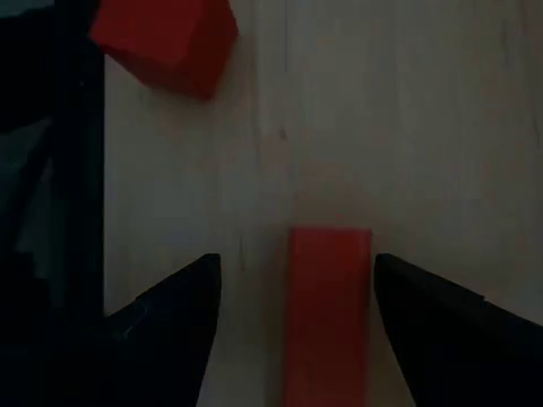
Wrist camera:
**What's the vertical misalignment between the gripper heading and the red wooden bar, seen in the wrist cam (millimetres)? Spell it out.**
down four millimetres

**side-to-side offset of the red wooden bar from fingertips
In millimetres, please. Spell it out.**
right seven millimetres

